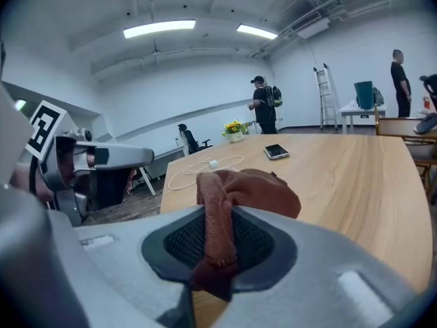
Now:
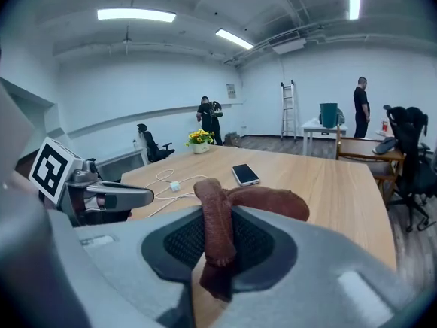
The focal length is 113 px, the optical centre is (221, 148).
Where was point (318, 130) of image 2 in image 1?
[356, 113]
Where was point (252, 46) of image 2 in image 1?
[276, 35]
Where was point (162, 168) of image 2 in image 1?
[201, 155]
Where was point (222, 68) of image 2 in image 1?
[251, 62]
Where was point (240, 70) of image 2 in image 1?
[269, 61]
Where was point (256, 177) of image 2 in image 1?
[286, 152]
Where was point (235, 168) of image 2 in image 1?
[267, 147]
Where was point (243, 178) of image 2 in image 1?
[273, 153]
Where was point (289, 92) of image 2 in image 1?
[324, 76]
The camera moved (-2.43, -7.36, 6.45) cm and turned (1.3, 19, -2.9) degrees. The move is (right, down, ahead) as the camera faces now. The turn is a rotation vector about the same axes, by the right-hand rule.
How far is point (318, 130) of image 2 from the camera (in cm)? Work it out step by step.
In image 1: (356, 113)
Lens distortion: too large to triangulate
Depth ≈ 113.2 cm
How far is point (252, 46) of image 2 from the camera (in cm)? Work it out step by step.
In image 1: (276, 35)
Lens distortion: too large to triangulate
Depth ≈ 239.4 cm
